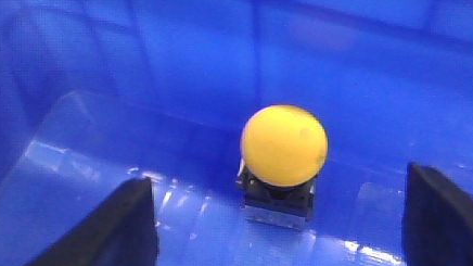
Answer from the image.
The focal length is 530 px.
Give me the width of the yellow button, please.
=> The real-world width of the yellow button is close to 1.5 in.
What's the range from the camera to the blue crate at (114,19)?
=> The camera is separated from the blue crate at (114,19) by 10.5 in.
